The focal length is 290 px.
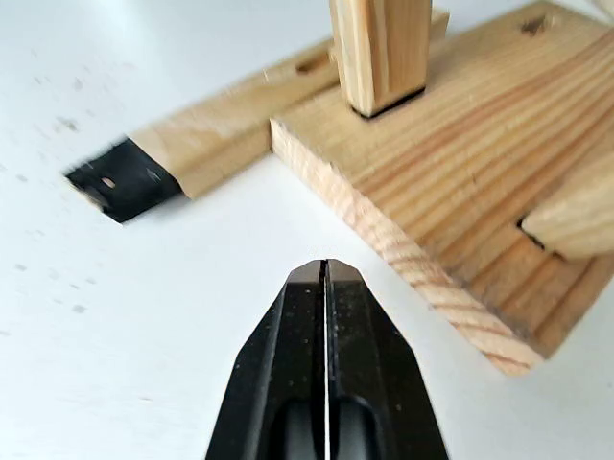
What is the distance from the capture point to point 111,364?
4.66 inches

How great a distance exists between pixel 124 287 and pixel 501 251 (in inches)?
6.60

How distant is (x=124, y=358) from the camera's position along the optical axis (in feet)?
0.392

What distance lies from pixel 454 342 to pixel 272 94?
17.0 centimetres

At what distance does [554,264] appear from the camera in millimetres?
121

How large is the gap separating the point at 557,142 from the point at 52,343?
0.258m

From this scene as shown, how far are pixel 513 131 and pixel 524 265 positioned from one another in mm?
82

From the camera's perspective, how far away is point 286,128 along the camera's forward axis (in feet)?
0.536

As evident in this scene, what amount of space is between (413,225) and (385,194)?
2.1 centimetres

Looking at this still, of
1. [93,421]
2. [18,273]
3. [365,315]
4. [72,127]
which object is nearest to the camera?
[365,315]

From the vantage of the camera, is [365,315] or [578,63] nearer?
[365,315]

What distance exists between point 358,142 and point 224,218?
83 millimetres

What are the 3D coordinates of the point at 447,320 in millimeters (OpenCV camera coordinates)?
(60, 33, 135)

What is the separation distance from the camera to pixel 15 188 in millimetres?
156

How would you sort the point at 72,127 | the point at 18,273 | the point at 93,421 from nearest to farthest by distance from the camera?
the point at 93,421 → the point at 18,273 → the point at 72,127

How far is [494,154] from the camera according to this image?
15.0cm

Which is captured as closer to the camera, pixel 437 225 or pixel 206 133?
pixel 437 225

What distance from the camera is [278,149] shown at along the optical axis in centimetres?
17.8

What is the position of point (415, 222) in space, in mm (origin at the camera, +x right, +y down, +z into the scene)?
(44, -12, 131)

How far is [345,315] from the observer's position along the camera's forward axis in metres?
0.067

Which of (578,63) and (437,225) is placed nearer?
(437,225)

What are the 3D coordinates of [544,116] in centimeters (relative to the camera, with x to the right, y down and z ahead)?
(12.7, -7.5, 16.3)

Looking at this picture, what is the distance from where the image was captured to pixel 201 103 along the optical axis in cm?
17.4
